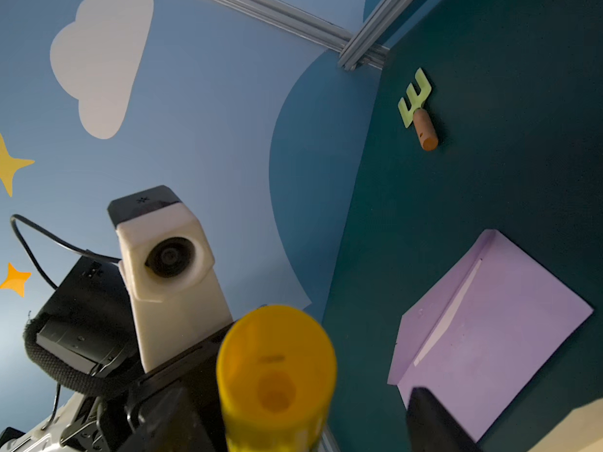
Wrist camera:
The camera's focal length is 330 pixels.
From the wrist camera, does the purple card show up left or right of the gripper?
right

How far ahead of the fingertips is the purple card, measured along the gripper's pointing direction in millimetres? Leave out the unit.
173

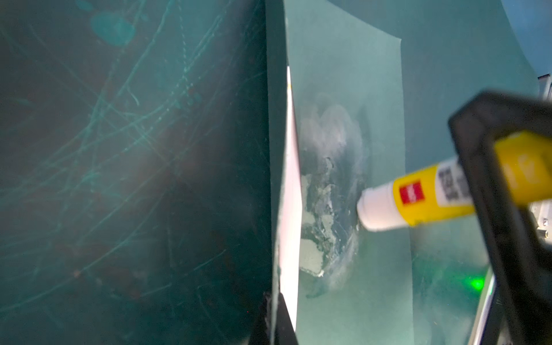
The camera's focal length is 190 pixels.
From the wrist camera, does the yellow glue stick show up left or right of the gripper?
right

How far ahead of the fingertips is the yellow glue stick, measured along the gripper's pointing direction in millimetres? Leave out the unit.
15

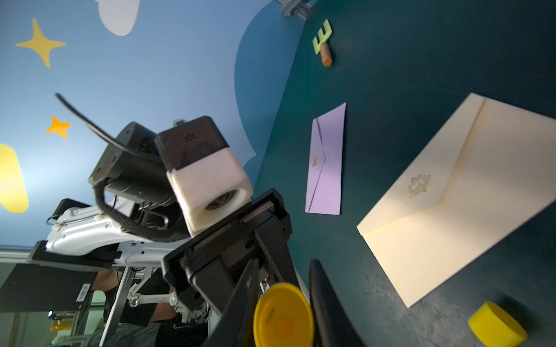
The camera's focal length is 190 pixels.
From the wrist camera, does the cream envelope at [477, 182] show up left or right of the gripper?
right

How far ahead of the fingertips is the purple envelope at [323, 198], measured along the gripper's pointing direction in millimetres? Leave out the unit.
273

